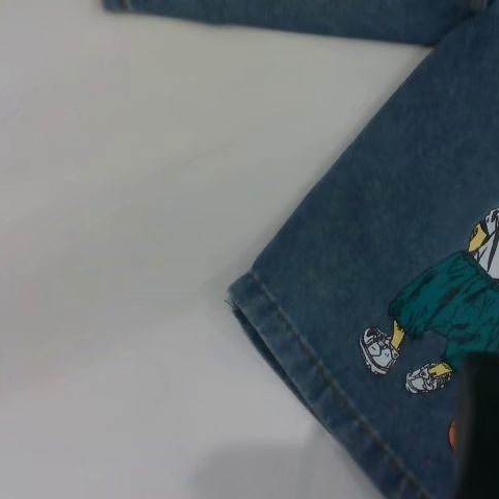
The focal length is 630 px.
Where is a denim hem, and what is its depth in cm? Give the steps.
Location: (264, 317)
Edge pixels: (309, 408), (338, 385)
Size in pixels = √((338 − 309)² + (408 − 385)²) = 37 px
True size ≈ 1.9 cm
Distance from the camera = focal length × true size ÷ size in pixels = 630 × 1.9 ÷ 37 = 32.4 cm
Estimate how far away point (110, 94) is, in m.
0.382
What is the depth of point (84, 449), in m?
0.328
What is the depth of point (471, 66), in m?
0.392
